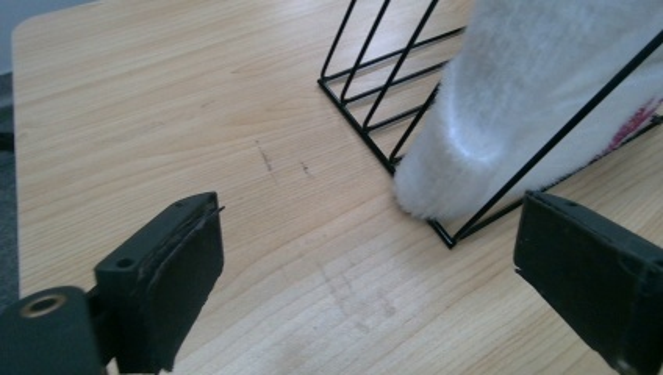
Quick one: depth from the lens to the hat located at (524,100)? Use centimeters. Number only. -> 14.4
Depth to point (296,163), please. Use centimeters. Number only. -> 22.7
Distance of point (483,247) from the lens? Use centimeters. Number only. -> 19.3
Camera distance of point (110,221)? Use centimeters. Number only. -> 20.7
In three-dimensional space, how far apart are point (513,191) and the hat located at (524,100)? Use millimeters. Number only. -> 81
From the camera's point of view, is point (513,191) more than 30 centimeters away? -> No.
